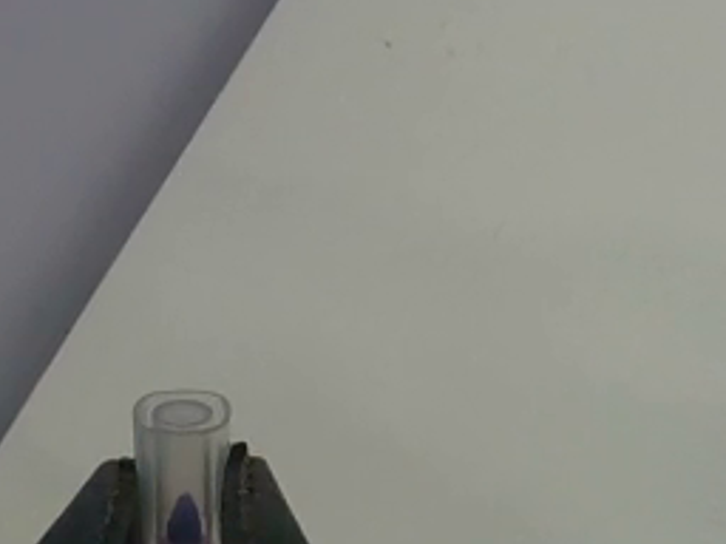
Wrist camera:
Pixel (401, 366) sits fifty-four centimetres from the camera.
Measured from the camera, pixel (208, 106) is seventy-eight centimetres away.
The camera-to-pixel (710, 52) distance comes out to fifty-four centimetres.
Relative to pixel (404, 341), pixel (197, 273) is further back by twelve centimetres.
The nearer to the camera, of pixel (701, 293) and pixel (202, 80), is pixel (701, 293).
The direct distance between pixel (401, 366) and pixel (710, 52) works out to twenty centimetres.
